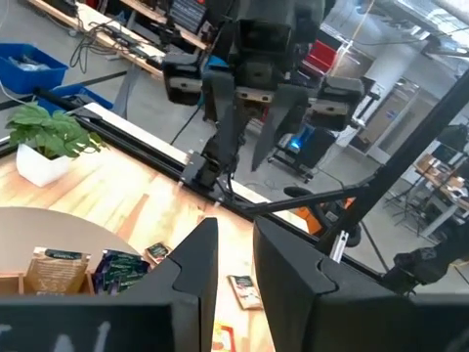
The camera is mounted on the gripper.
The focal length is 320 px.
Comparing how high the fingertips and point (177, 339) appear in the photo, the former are higher.
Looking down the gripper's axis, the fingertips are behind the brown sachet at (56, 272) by 21.7 centimeters.
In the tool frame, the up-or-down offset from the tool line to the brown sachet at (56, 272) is 17.7 centimeters down.
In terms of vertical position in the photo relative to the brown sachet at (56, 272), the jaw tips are further up.
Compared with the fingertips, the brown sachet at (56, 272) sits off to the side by 19.1 centimeters to the left.
